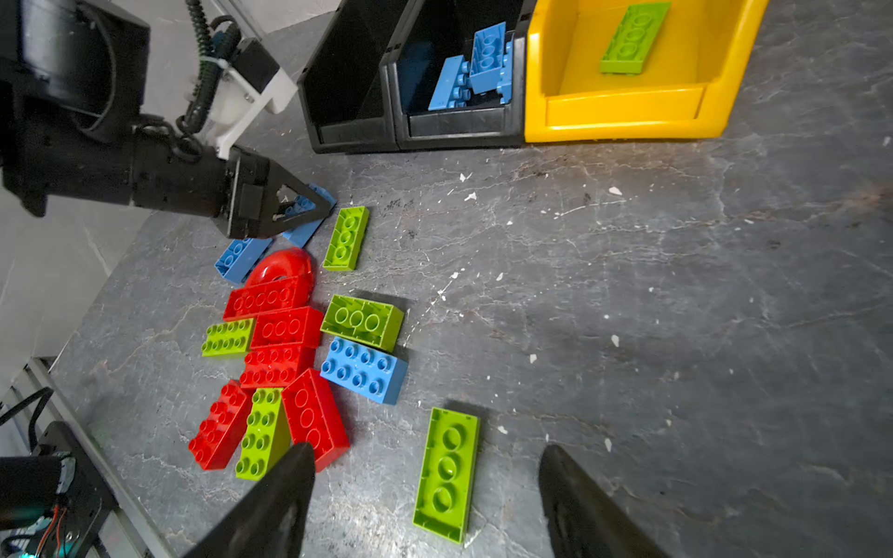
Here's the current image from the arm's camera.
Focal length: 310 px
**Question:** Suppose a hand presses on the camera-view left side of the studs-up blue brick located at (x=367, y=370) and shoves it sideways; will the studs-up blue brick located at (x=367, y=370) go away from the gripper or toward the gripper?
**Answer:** Toward the gripper

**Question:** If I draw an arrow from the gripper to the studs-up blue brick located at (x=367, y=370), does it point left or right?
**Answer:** Left

